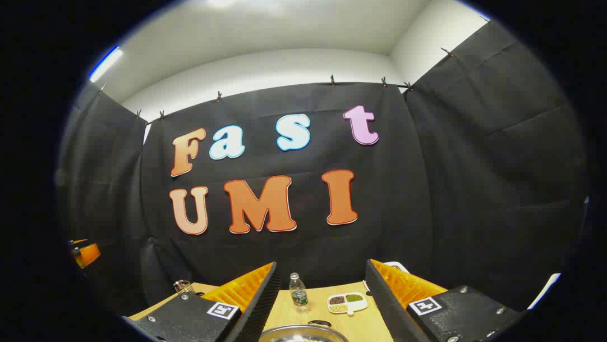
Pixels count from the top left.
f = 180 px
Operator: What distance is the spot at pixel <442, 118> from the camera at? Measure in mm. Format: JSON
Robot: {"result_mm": 761}
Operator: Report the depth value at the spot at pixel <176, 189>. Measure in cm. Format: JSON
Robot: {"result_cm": 87.1}
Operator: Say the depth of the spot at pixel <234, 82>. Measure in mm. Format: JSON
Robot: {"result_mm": 1226}
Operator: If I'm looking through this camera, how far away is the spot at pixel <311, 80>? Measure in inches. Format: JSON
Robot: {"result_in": 47.7}
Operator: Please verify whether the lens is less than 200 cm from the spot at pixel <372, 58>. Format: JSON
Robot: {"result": true}
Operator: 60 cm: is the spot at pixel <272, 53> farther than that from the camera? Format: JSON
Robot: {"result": true}
